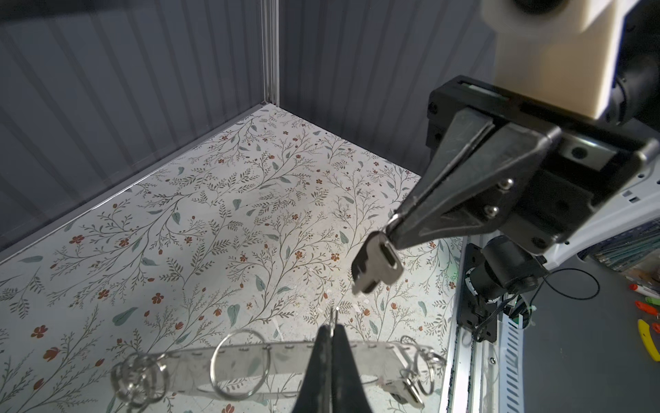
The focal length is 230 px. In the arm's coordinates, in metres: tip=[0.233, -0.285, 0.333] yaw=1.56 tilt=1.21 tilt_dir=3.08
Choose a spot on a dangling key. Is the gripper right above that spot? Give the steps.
Dangling key: at (376, 265)
Spot straight below the gripper: (297, 407)
Error right in the image: about 0.029 m
Error up in the image: about 0.037 m
Image right, in the arm's axes = (cos(yaw), sin(yaw)) = (cos(1.56), sin(1.56)) = (0.011, 1.000)
Image up, in the arm's axes = (-sin(yaw), cos(yaw)) = (-1.000, 0.011)
Move = error right * image right + error up * image up = 0.029 * (0.011, 1.000) + 0.037 * (-1.000, 0.011) = (-0.037, 0.029) m
Goal = tip + move = (0.233, -0.285) + (-0.037, 0.029) = (0.196, -0.256) m
Distance to move = sqrt((-0.037)^2 + 0.029^2) = 0.047 m
Lined up (within 0.02 m)? 0.047 >= 0.02, so no
